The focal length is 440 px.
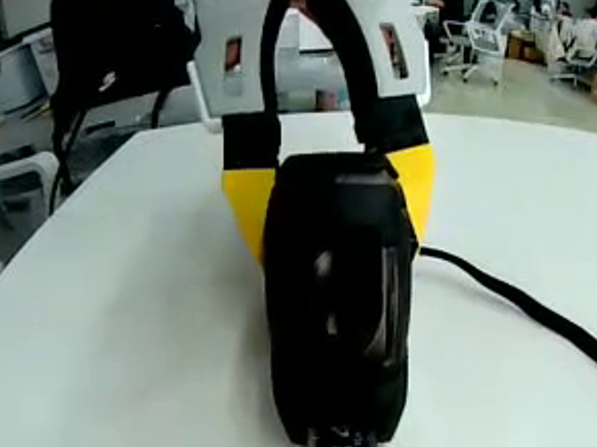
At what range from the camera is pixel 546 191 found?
30.7 centimetres

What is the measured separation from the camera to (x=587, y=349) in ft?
0.544

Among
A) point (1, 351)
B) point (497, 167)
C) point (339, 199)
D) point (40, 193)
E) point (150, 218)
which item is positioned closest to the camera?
point (339, 199)

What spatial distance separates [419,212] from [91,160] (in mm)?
1241

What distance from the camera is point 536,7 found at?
4417 mm

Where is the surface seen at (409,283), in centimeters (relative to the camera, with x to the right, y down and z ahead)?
(3.4, 1.8, 12.9)

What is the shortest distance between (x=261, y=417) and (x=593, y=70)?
16.579 feet

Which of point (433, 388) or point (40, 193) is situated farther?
point (40, 193)

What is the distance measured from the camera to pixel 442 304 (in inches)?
8.09

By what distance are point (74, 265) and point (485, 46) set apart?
173.90 inches

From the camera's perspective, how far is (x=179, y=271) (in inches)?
9.69

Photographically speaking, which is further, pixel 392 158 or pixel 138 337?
pixel 138 337

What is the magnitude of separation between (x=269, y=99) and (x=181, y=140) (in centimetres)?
30.9

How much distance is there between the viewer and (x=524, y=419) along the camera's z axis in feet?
0.467

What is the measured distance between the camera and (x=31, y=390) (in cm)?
17.6

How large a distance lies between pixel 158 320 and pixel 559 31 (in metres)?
5.263

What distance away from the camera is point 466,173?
1.102ft

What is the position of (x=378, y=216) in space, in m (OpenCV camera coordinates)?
(0.023, -0.002, 0.122)

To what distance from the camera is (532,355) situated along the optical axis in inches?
6.70

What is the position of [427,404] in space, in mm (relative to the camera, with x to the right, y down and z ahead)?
(51, 71, 155)

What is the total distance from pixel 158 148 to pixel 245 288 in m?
0.270

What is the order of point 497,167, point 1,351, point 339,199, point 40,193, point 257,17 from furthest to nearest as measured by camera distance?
point 40,193
point 497,167
point 1,351
point 257,17
point 339,199

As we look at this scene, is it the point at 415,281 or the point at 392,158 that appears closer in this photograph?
the point at 392,158
